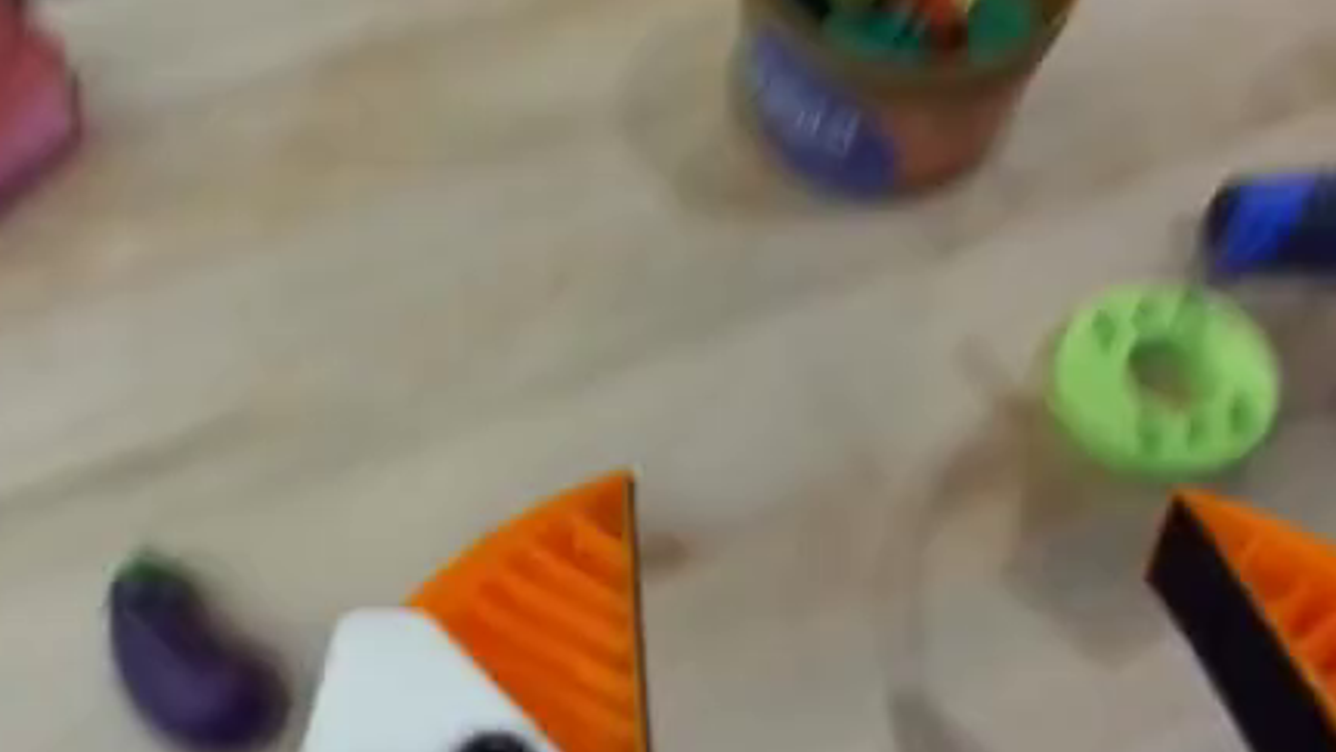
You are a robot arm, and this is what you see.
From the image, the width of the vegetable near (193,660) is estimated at 4.6 cm.
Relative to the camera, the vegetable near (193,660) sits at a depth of 40.2 cm.
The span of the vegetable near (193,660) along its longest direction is 8.4 cm.
